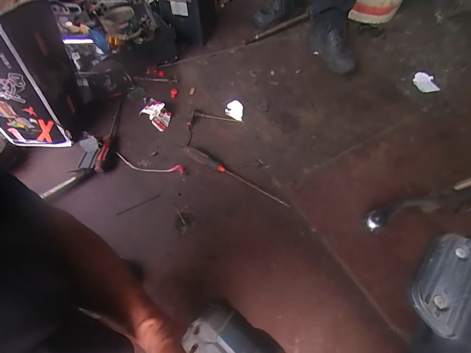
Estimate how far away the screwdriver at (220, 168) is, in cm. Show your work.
Edges: (184, 151), (288, 203)
Actual size across the line of sight ≈ 30.7 cm
Apparent size = √((288 − 184)² + (203 − 151)²) = 116 px
Focal length ≈ 250 px
Distance from the camera = focal length × actual size / apparent size = 250 × 30.7 / 116 = 66.2 cm
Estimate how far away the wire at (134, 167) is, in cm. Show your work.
Edges: (115, 155), (184, 169)
Actual size across the line of sight ≈ 19.1 cm
Apparent size = √((184 − 115)² + (169 − 155)²) = 70 px
Distance from the camera = focal length × actual size / apparent size = 250 × 19.1 / 70 = 68.2 cm
